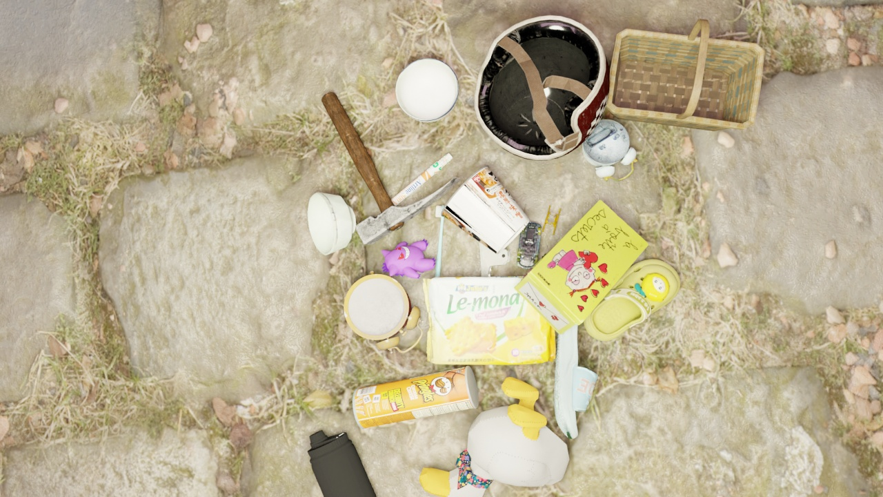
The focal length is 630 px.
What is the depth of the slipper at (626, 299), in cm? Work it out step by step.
Opposite edges: (595, 338), (670, 264)
True size across the view ≈ 18.7 cm
Size in pixels = √((670 - 595)² + (338 - 264)²) = 105 px
Distance = focal length · true size / size in pixels = 630 · 18.7 / 105 = 112.2 cm
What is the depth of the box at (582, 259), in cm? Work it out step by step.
Opposite edges: (627, 223), (539, 312)
True size across the view ≈ 21.4 cm
Size in pixels = √((627 - 539)² + (312 - 223)²) = 125 px
Distance = focal length · true size / size in pixels = 630 · 21.4 / 125 = 107.9 cm
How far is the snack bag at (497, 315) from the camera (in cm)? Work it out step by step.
Opposite edges: (427, 333), (555, 333)
True size across the view ≈ 23.2 cm
Size in pixels = 555 - 427 = 128 px
Distance = focal length · true size / size in pixels = 630 · 23.2 / 128 = 114.2 cm
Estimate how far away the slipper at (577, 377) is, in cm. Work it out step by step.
Opposite edges: (577, 326), (572, 438)
True size across the view ≈ 19.9 cm
Size in pixels = √((577 - 572)² + (438 - 326)²) = 112 px
Distance = focal length · true size / size in pixels = 630 · 19.9 / 112 = 111.9 cm
